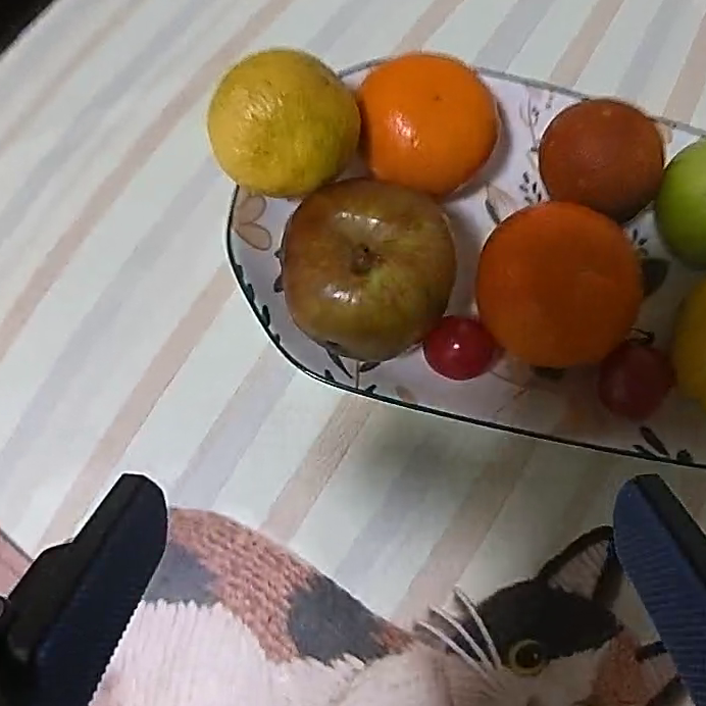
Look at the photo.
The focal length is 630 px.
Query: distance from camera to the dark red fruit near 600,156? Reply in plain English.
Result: It's about 22.7 cm away.
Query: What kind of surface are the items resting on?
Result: The items rest on a surface with pale diagonal stripes and a picture of a cat.
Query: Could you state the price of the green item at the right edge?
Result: The price of the green item cannot be determined from the photo.
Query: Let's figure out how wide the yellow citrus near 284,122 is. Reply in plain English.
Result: It's about 5.4 cm across.
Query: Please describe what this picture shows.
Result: The picture shows a decorated white dish holding assorted round fruits in yellow, orange, brown, red and green, on a striped surface with a cat illustration, with two dark gripper fingers in the foreground.
